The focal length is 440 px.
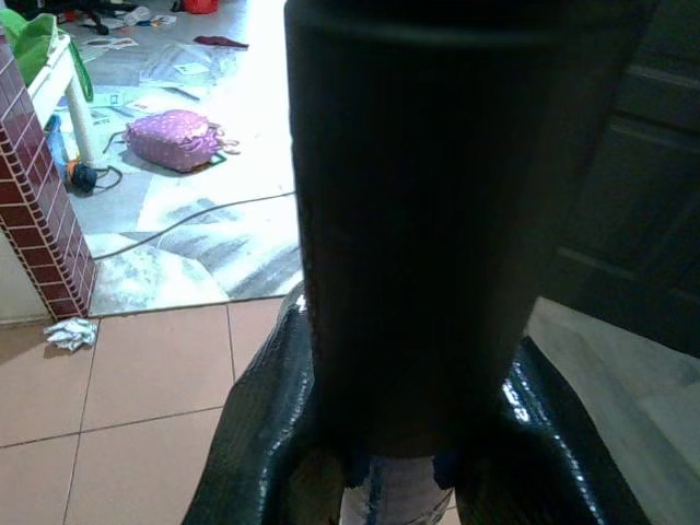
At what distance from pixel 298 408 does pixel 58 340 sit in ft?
3.587

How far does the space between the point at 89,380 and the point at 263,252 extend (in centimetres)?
52.4

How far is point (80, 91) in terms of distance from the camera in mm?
1295

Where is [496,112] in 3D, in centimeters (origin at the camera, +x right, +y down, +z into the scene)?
(1.7, -1.7, 5.1)

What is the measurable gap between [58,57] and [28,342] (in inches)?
28.92

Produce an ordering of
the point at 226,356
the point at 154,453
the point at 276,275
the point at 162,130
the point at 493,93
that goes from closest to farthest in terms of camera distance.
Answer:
the point at 493,93, the point at 154,453, the point at 226,356, the point at 276,275, the point at 162,130

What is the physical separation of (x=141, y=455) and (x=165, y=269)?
488mm

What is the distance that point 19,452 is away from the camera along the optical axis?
81.4cm

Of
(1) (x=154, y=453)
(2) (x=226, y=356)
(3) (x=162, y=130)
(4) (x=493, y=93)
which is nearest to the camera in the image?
(4) (x=493, y=93)

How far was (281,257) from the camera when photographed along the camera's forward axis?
124.9 centimetres

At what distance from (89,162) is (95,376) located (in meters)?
0.765

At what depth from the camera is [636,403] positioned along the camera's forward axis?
100.3cm

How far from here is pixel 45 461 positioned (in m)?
0.808

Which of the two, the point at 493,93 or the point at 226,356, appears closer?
the point at 493,93

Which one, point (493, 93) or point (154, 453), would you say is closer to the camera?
point (493, 93)

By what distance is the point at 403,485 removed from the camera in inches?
2.85

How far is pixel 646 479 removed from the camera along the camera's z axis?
0.878m

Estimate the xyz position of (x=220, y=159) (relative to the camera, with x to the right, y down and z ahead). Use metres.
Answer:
(-0.461, -0.350, 1.588)

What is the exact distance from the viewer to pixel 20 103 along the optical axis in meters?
0.822

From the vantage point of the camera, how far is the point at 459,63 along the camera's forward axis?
0.161ft

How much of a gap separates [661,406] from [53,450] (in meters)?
1.259

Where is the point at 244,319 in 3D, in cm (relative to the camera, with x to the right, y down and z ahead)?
(-25.4, 15.0, 107.5)

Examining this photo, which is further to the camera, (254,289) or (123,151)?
(123,151)
